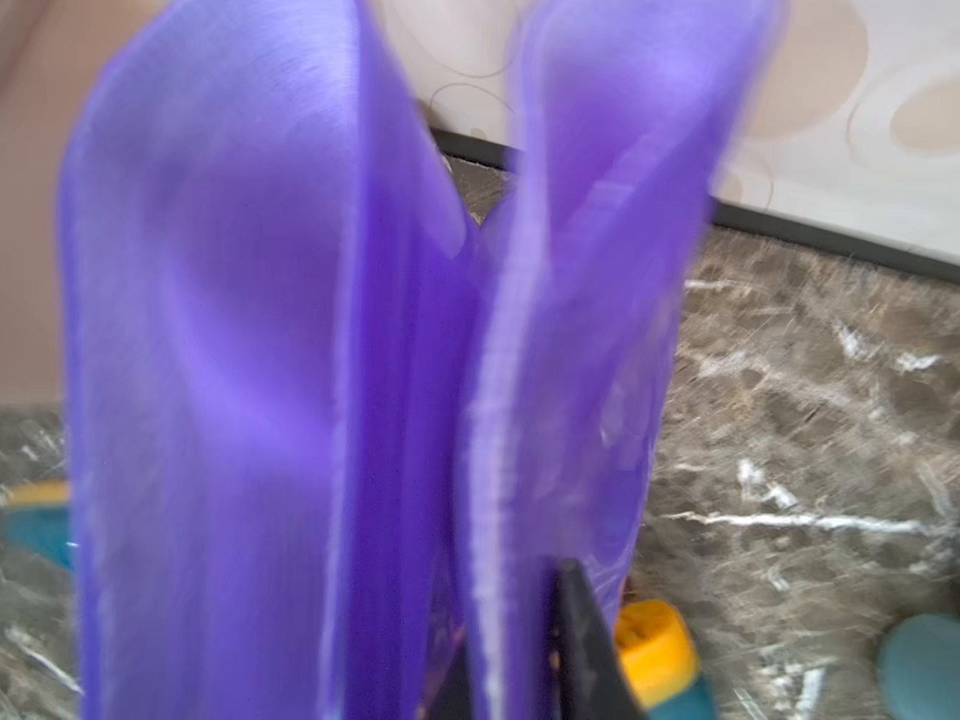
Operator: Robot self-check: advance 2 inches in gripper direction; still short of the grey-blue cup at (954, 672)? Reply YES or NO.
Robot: YES.
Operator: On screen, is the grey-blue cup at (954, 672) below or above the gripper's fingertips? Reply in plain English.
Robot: The grey-blue cup at (954, 672) appears below the gripper's fingertips in the photo.
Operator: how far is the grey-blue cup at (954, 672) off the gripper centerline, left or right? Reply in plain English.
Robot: Relative to the jaws, the side-to-side position of the grey-blue cup at (954, 672) is 23.2 centimeters right.
